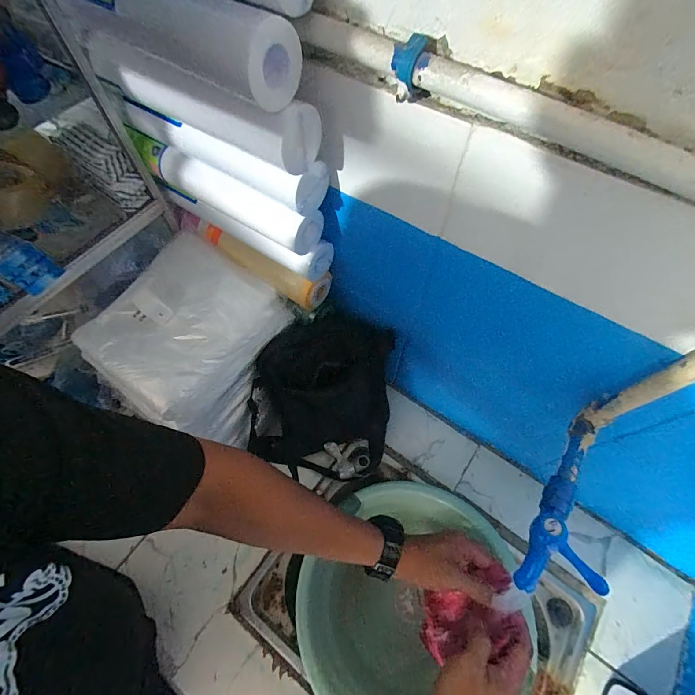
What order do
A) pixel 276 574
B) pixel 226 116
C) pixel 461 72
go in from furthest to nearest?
pixel 276 574 > pixel 226 116 > pixel 461 72

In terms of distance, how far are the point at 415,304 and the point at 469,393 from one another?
0.688ft

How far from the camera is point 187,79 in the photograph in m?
0.324

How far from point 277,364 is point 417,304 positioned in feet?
0.833

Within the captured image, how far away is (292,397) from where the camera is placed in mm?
631

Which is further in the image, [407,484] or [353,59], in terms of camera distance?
[407,484]

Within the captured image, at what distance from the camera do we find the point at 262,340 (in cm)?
53.9

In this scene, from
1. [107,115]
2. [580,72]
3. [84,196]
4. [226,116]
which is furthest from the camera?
[84,196]

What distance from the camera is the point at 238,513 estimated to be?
1.198 ft

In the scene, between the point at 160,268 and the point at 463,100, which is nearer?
the point at 463,100

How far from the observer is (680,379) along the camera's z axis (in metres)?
0.304

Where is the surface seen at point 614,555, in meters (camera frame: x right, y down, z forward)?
(0.454, 0.355, 0.601)

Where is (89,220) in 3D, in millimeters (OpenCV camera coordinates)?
(-379, -186, 518)

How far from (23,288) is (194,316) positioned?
19.8 centimetres

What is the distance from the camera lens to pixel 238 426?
60.6 cm

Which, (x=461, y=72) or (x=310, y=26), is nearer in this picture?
(x=461, y=72)

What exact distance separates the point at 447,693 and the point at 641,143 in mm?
499

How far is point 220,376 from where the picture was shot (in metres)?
0.509

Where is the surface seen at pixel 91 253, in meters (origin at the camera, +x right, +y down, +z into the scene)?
(-0.353, -0.130, 0.487)

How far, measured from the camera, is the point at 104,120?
48.5 centimetres

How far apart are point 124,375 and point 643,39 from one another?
0.603m

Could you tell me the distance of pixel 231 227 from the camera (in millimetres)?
527

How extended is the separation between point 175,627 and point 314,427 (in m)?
0.367
